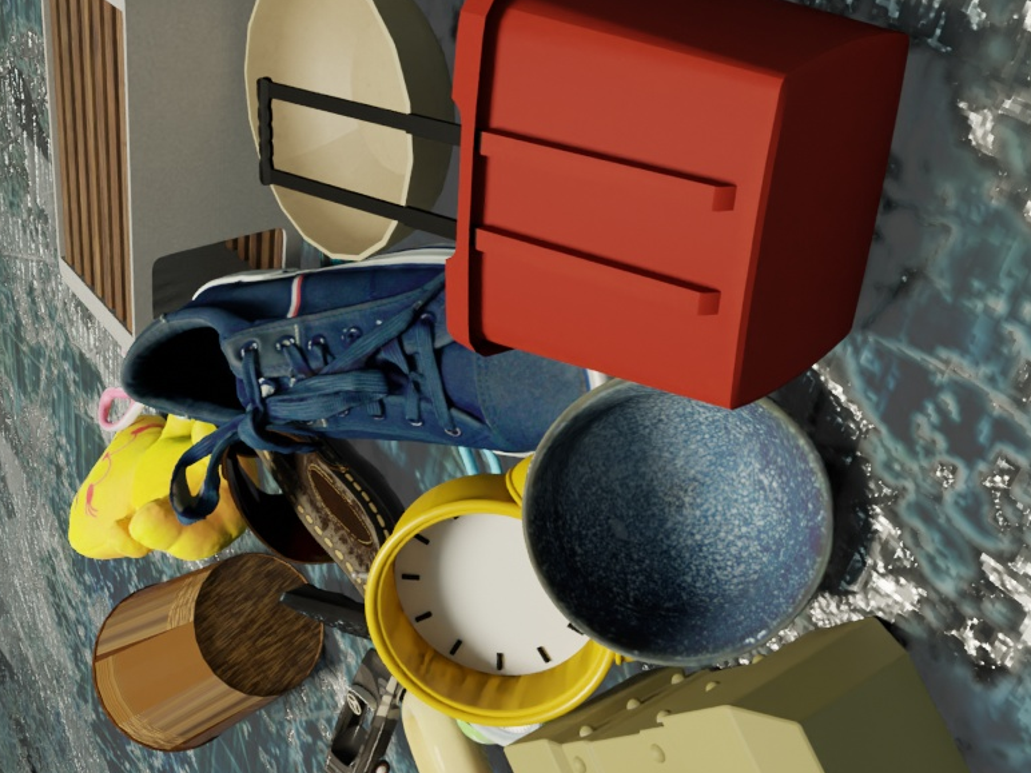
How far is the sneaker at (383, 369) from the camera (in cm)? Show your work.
Edge pixels: (174, 465), (585, 378)
Real span across the line of sight ≈ 21.1 cm
Span in the image = √((585 − 174)² + (465 − 378)²) = 420 px
Focal length ≈ 1230 px
Distance from the camera = focal length × real span / span in the image = 1230 × 21.1 / 420 = 61.8 cm
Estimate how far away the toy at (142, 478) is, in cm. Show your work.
Edge pixels: (67, 526), (246, 526)
Real span across the line of sight ≈ 13.9 cm
Span in the image = 246 − 67 = 179 px
Distance from the camera = focal length × real span / span in the image = 1230 × 13.9 / 179 = 95.5 cm
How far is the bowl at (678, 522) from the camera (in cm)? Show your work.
Edge pixels: (522, 522), (834, 522)
Real span across the line of sight ≈ 12.4 cm
Span in the image = 834 − 522 = 312 px
Distance from the camera = focal length × real span / span in the image = 1230 × 12.4 / 312 = 48.9 cm
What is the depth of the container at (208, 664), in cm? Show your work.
Edge pixels: (100, 705), (319, 623)
Real span across the line of sight ≈ 17.4 cm
Span in the image = √((319 − 100)² + (705 − 623)²) = 234 px
Distance from the camera = focal length × real span / span in the image = 1230 × 17.4 / 234 = 91.5 cm
